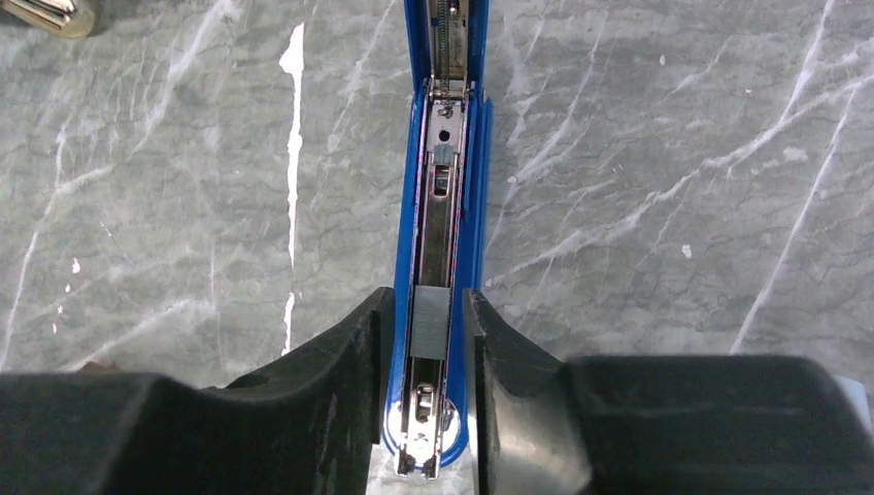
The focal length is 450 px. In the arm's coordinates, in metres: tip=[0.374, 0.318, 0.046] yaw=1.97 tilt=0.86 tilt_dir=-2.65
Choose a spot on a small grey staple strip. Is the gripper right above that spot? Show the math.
Small grey staple strip: at (429, 334)
Spot straight below the gripper: (431, 298)
Error right in the picture: about -0.001 m
Error up in the picture: about -0.013 m
Picture right, in the arm's axes = (cos(yaw), sin(yaw)) = (cos(1.97), sin(1.97)) = (-0.389, 0.921)
Picture up, in the arm's axes = (-sin(yaw), cos(yaw)) = (-0.921, -0.389)
Move = error right * picture right + error up * picture up = -0.001 * (-0.389, 0.921) + (-0.013) * (-0.921, -0.389) = (0.012, 0.004) m
New position = tip + move = (0.374, 0.318) + (0.012, 0.004) = (0.386, 0.322) m
Distance to move = sqrt(0.012^2 + 0.004^2) = 0.013 m
Lined up (within 0.02 m)? 0.013 < 0.02, so yes
